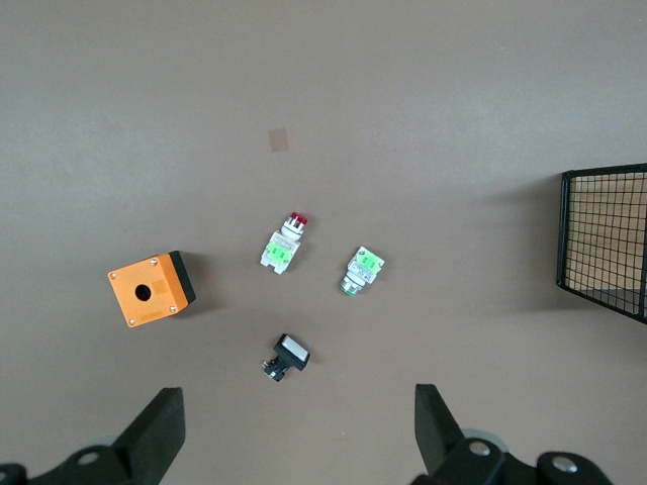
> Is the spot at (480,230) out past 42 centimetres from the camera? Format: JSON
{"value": true}
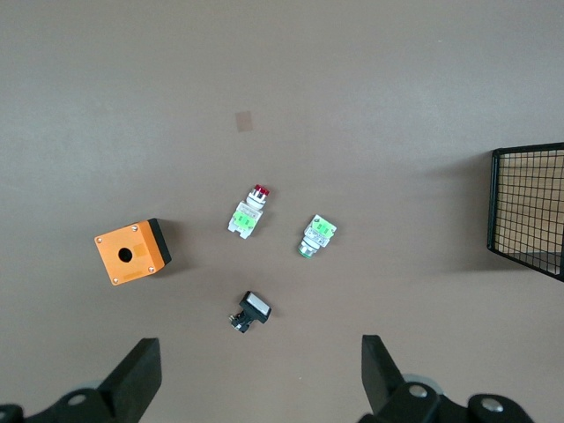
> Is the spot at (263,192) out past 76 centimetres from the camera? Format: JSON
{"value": false}
